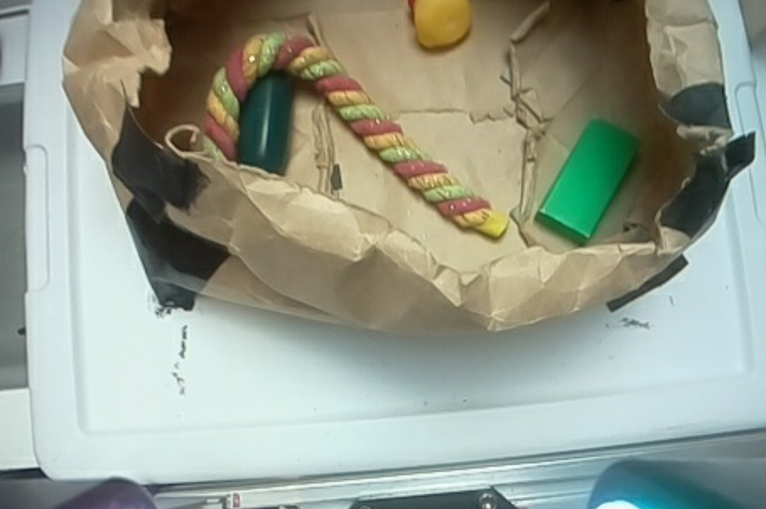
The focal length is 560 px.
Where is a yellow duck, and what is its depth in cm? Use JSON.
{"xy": [441, 12], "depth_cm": 28.3}
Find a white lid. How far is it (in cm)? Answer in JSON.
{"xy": [404, 383], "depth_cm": 29.0}
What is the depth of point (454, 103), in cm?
30.2
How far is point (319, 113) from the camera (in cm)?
29.8
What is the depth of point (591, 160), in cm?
28.2
